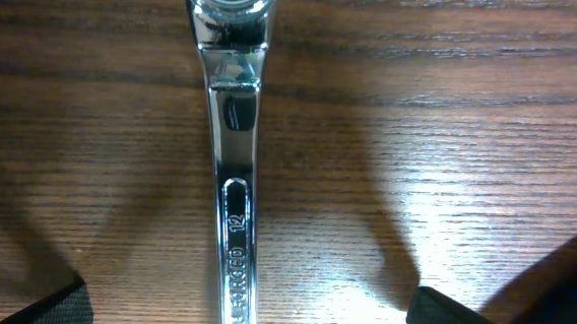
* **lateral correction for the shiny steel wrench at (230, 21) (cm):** left by 0.4
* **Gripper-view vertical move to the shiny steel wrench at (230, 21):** up
